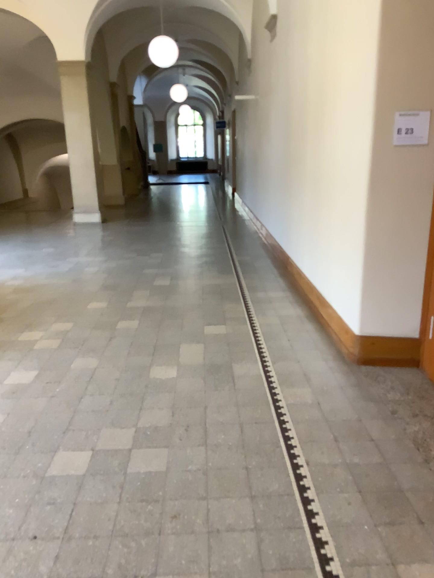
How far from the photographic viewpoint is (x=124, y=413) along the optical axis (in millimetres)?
2891

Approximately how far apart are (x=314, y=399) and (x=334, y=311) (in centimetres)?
119

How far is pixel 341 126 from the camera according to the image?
3.72m

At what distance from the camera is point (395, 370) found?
3.37 metres

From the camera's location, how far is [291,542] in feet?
6.31

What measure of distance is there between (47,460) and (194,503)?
0.83 metres

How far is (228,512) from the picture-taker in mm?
2084

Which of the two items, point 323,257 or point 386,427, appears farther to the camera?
point 323,257

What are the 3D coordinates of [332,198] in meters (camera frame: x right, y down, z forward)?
(0.97, -0.70, 3.98)

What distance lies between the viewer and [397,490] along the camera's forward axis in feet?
7.23

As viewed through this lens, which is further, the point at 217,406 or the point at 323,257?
the point at 323,257

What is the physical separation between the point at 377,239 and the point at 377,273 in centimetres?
24

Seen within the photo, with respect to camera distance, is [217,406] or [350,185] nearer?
[217,406]

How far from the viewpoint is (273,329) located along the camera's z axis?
4.15 m

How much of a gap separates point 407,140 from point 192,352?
2.15 m

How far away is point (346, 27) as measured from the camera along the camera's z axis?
3586 millimetres

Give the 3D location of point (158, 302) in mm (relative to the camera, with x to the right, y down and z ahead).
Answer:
(-595, 205, 4910)

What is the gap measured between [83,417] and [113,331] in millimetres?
1384

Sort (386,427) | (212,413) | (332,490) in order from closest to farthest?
(332,490), (386,427), (212,413)

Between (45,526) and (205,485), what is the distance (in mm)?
718

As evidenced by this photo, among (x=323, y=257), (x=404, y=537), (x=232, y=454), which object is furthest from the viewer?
(x=323, y=257)

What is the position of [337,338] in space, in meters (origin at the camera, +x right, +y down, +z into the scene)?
(0.96, 0.45, 3.81)

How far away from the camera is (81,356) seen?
12.1ft
